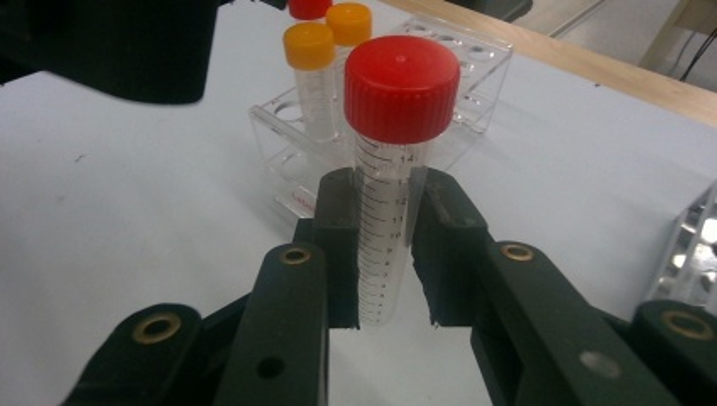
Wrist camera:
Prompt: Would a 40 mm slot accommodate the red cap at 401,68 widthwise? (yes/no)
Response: yes

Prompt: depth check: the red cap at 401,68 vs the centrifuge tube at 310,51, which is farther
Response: the centrifuge tube

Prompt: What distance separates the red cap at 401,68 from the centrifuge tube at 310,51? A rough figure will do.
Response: 0.10 m

